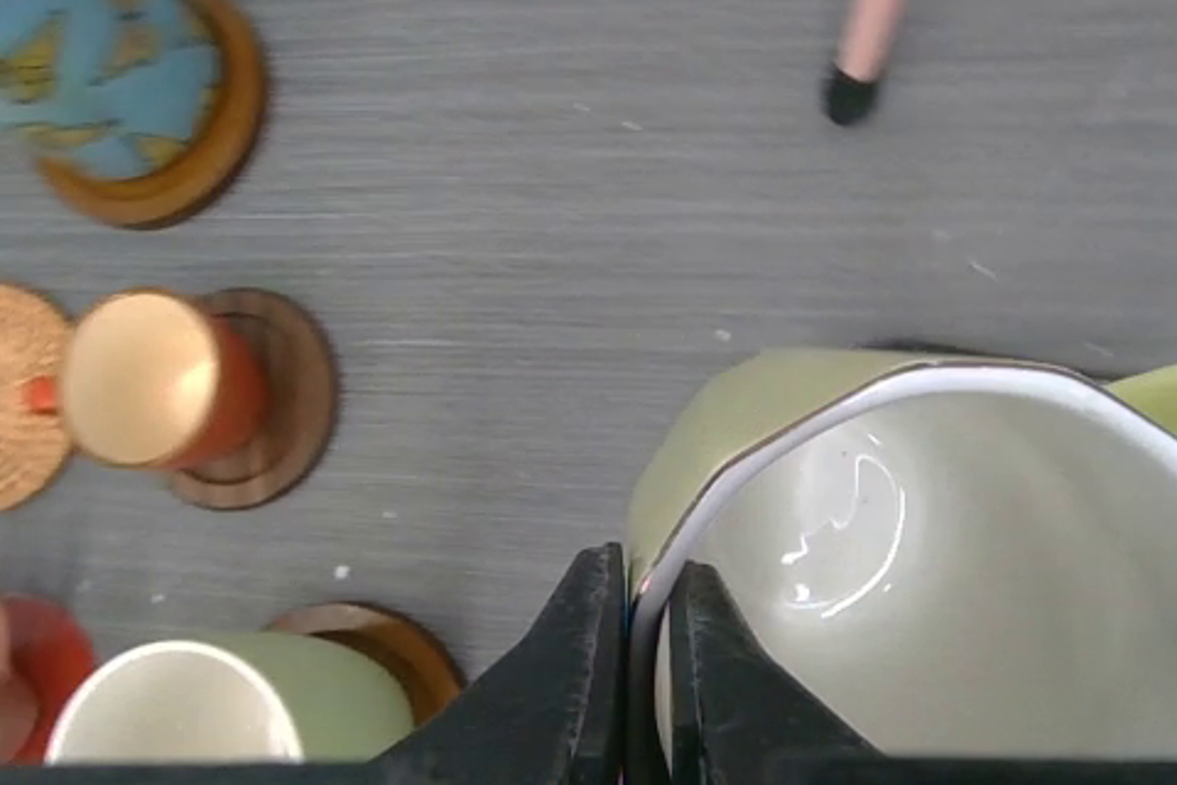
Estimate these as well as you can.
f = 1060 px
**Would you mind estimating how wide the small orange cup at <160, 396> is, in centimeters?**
6.9 cm

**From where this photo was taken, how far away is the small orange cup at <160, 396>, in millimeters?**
367 mm

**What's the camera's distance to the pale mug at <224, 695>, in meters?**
0.319 m

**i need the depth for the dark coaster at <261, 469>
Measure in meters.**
0.416 m

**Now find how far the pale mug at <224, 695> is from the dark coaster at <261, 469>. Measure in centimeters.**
12.0 cm

